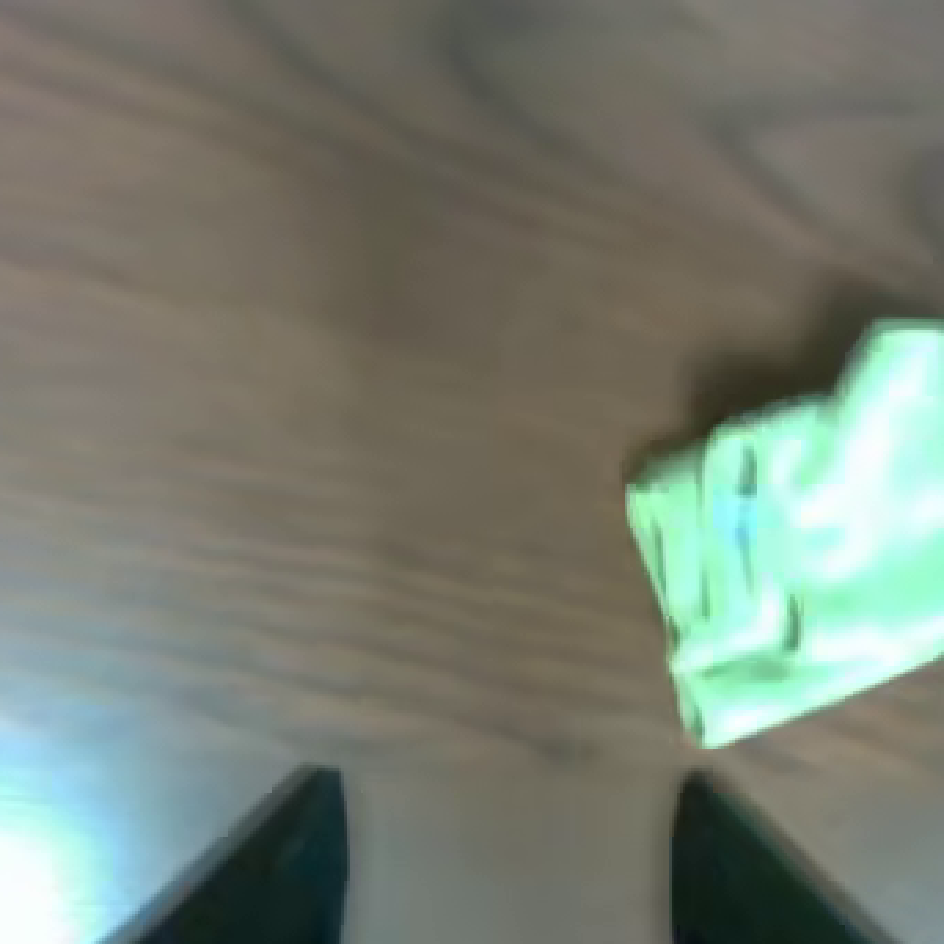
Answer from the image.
**Question:** how far is the fabric @ <851, 549> away from the gripper tips
Roughly is fine. Reply in plain English.
**Answer:** The fingertips are 25 centimetres from the fabric @ <851, 549>.

